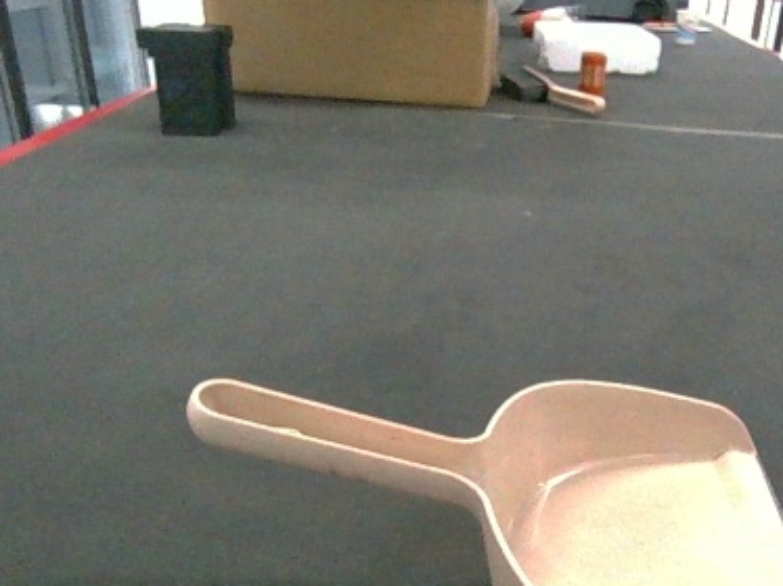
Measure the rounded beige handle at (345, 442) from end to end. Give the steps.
Physical size ≈ 12.2 cm
Edges: (190, 404), (466, 472)
Apparent size = √((466 − 190)² + (472 − 404)²) = 284 px
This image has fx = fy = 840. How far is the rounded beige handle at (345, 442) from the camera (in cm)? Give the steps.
Depth = focal length × physical size ÷ apparent size = 840 × 12.2 ÷ 284 = 36.1 cm
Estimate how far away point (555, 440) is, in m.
0.451
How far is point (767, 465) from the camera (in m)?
0.487
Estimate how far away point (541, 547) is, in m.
0.408
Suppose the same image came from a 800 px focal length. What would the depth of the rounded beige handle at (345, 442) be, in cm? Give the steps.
Depth = focal length × physical size ÷ apparent size = 800 × 12.2 ÷ 284 = 34.4 cm
